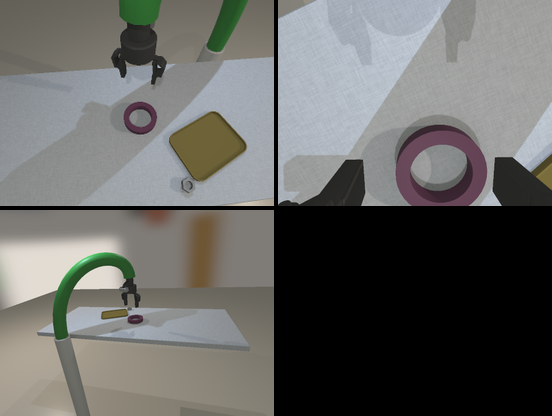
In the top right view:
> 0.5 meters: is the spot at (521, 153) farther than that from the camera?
no
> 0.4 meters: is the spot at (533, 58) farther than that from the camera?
no
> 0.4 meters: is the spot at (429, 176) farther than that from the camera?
no
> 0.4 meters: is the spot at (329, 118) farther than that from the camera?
no
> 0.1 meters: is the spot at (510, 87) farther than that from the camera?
yes
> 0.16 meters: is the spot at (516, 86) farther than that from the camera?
yes
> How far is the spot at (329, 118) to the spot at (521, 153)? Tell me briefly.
The spot at (329, 118) and the spot at (521, 153) are 0.252 meters apart.
